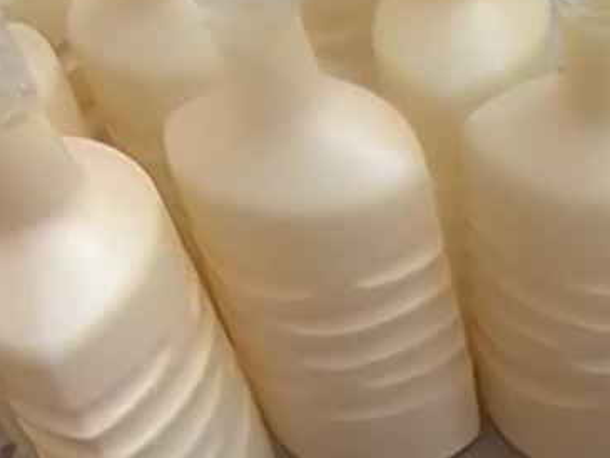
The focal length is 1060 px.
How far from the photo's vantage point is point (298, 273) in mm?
373

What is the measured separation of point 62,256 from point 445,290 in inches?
5.44

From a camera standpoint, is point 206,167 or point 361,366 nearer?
point 206,167

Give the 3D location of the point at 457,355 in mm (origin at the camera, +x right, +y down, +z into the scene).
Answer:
(60, 50, 419)

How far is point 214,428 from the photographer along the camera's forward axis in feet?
1.328

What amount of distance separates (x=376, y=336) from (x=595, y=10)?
5.93 inches

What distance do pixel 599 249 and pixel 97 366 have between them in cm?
16.4

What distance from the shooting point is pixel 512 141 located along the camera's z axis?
345 mm

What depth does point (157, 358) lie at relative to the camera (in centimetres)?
36.3

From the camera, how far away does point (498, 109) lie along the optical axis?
353 millimetres

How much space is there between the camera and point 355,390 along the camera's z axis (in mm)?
417

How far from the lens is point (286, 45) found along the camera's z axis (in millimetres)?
332

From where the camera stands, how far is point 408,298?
1.267 feet

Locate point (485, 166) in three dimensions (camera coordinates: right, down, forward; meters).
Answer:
(0.061, -0.021, 0.358)

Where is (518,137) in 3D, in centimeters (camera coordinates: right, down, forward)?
(7.0, -3.0, 34.2)

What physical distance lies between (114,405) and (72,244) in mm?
55

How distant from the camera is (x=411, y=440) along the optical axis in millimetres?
450

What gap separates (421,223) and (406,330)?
0.170 ft

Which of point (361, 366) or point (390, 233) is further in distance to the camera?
point (361, 366)

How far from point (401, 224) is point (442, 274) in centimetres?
4.0
